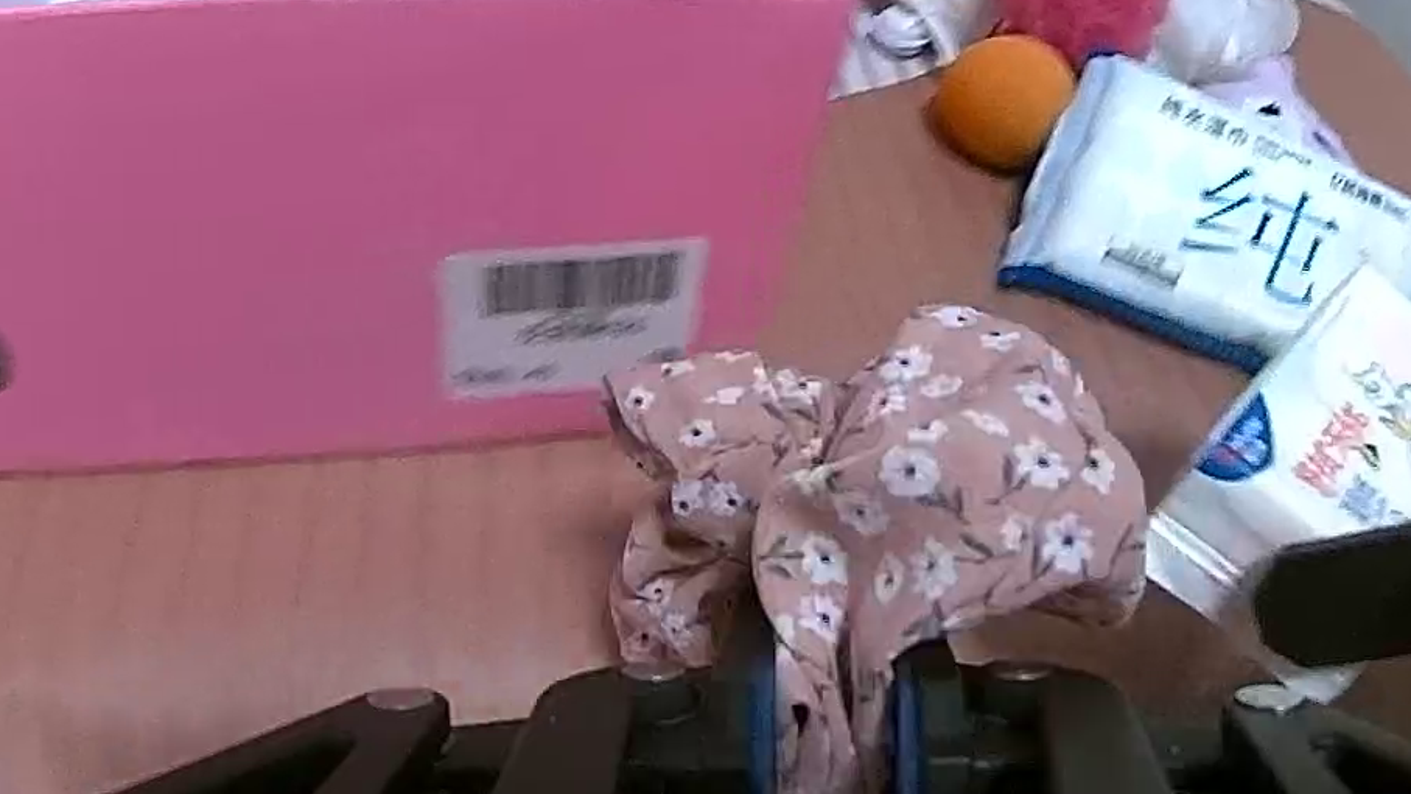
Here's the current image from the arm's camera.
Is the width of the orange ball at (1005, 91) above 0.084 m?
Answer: Nope.
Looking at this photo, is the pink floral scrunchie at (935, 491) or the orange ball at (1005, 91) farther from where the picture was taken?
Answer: The orange ball is the more distant one.
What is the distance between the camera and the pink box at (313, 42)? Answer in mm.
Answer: About 162 mm from the camera.
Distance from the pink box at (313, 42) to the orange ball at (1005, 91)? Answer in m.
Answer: Approximately 0.225 m.
